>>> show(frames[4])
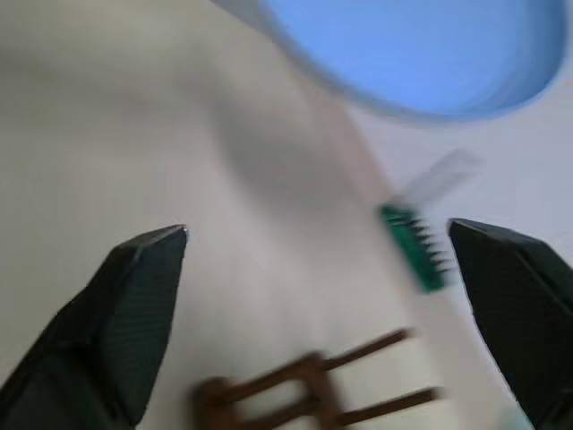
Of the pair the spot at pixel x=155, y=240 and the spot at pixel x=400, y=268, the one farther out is the spot at pixel x=400, y=268.
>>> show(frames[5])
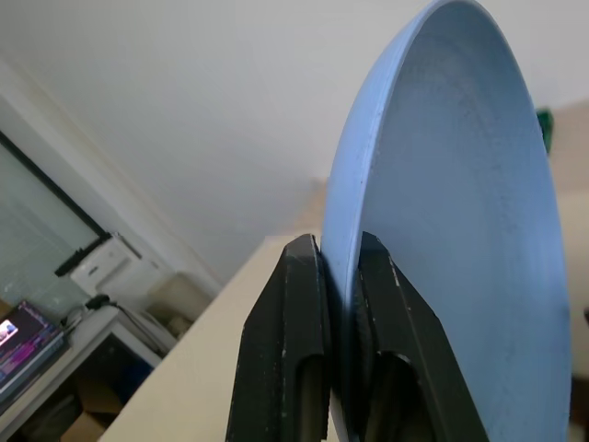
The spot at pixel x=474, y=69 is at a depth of 15.5 centimeters.
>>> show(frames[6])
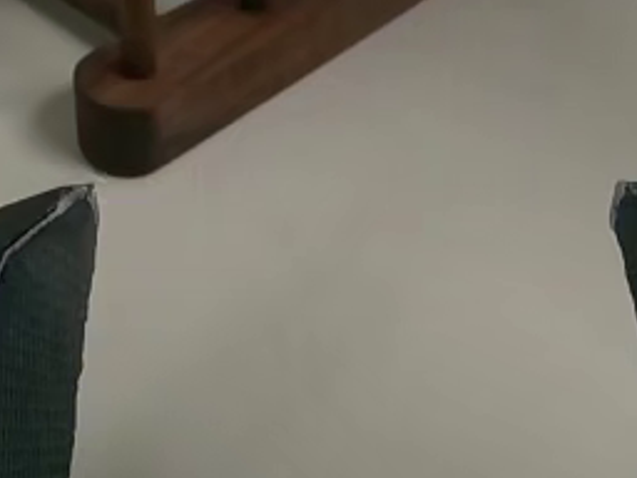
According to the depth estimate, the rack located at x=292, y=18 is 22.8 centimeters from the camera.
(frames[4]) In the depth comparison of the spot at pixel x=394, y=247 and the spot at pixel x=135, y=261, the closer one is the spot at pixel x=135, y=261.
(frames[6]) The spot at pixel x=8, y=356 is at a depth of 7.5 centimeters.
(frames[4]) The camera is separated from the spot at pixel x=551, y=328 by 6.2 centimeters.
